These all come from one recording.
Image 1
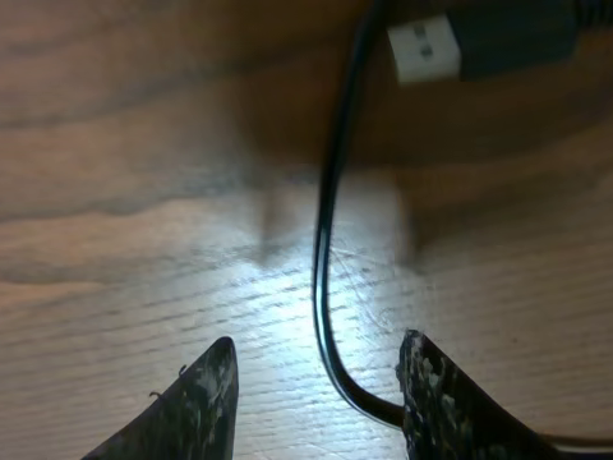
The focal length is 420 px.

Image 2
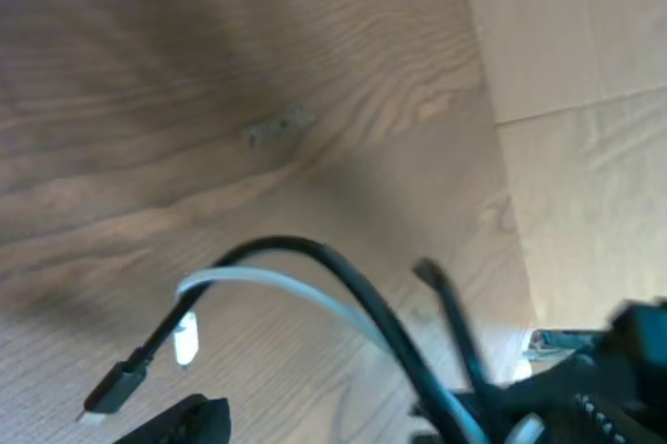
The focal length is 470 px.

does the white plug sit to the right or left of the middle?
left

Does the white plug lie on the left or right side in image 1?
right

